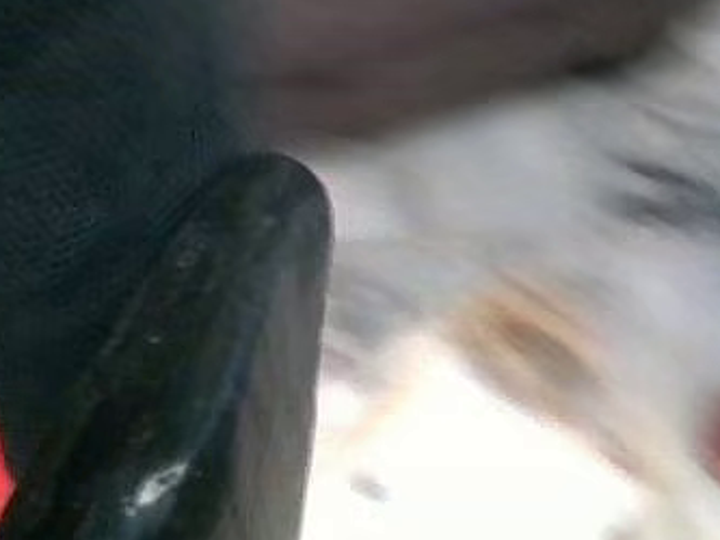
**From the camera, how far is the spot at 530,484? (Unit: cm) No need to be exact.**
Roughly 78 cm

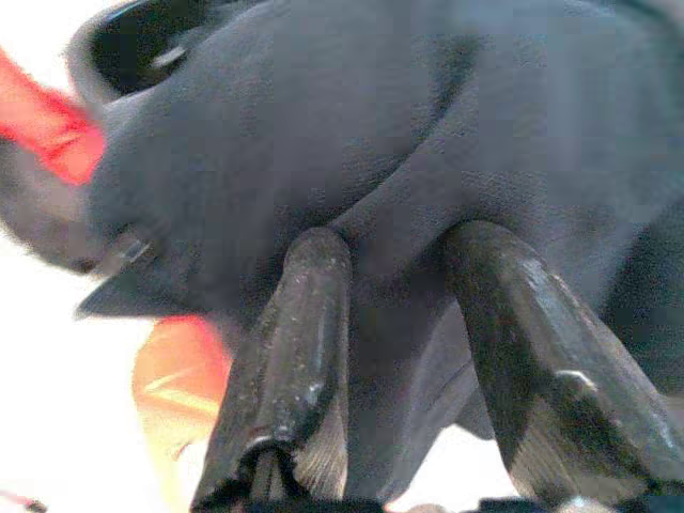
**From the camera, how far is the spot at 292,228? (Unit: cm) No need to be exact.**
Roughly 11 cm

